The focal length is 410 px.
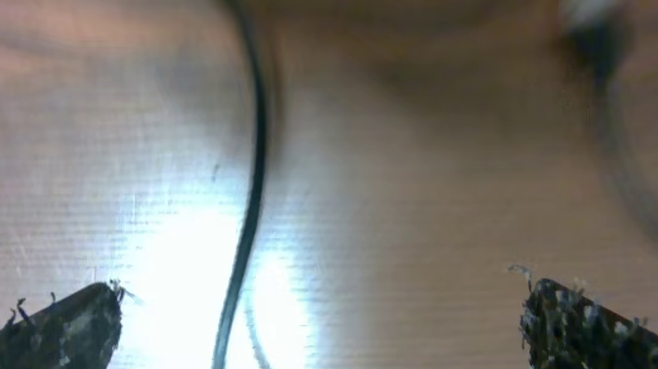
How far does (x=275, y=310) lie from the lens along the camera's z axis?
0.167 m

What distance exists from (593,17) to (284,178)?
0.406 feet

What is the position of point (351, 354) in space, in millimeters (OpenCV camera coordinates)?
(9, 72, 175)

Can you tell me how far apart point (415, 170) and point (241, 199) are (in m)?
0.066

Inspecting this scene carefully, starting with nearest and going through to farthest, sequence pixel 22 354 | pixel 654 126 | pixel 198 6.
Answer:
1. pixel 22 354
2. pixel 198 6
3. pixel 654 126

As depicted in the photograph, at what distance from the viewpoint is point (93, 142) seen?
0.472ft

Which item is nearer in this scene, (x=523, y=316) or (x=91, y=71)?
(x=91, y=71)

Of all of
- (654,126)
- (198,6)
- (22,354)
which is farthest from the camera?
(654,126)

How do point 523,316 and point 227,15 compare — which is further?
point 523,316

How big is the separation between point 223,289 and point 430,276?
3.28 inches

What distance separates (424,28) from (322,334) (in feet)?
0.412

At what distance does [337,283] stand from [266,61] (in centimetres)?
9.0

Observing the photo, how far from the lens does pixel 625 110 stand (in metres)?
0.155

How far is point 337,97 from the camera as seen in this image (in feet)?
0.480

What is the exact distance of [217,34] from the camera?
13.8 cm

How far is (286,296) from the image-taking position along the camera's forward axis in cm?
16.5

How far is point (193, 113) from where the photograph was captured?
0.144 m

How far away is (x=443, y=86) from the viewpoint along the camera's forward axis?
0.148 m

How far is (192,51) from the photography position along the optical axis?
0.454 feet

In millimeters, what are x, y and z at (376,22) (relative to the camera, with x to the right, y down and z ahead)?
(16, -56, 140)

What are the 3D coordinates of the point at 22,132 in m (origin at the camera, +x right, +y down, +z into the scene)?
(-0.111, -0.019, 0.141)

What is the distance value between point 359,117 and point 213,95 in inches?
2.08

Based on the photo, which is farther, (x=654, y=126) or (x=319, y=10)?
(x=654, y=126)
